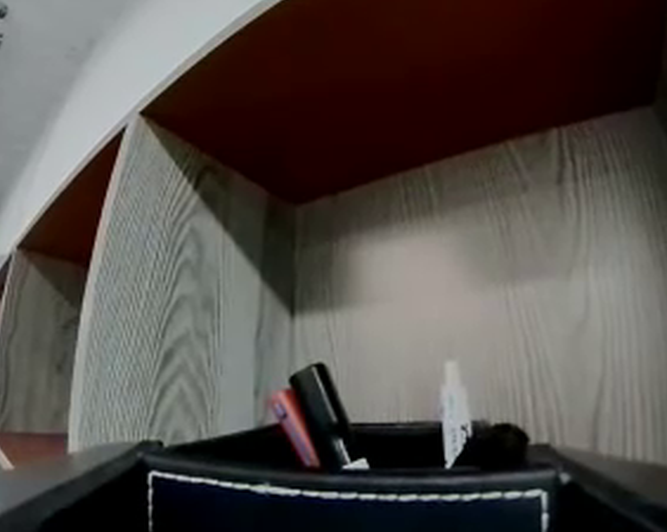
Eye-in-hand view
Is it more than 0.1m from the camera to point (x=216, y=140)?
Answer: Yes.
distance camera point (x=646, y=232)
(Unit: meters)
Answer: 0.134m.
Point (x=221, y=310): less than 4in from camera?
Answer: No.
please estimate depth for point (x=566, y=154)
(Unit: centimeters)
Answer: 16.5cm.
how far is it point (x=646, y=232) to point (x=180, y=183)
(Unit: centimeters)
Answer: 23.5cm.
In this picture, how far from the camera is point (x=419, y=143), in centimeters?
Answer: 19.5cm.
